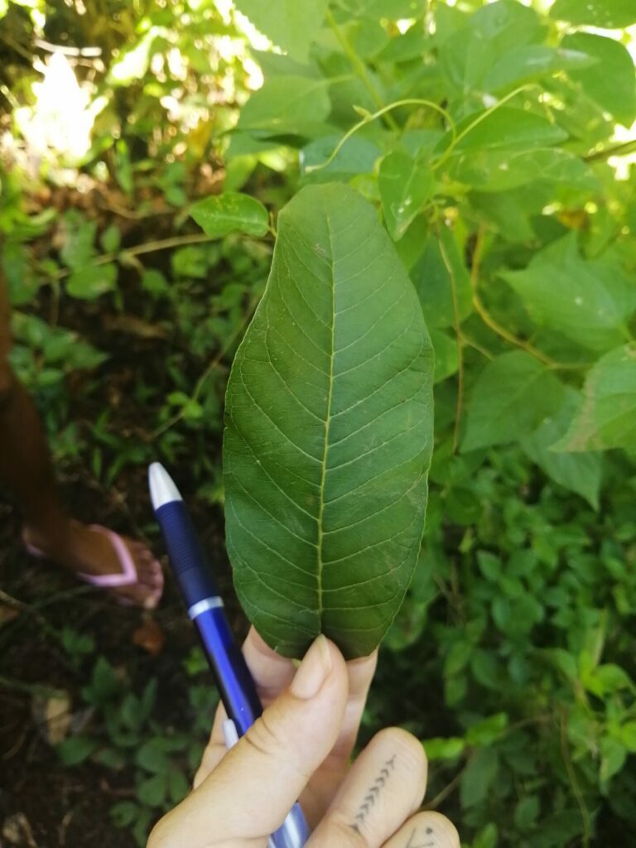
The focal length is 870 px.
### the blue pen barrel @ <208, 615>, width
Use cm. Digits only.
1.2

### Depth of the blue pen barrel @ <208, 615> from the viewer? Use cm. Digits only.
33.2

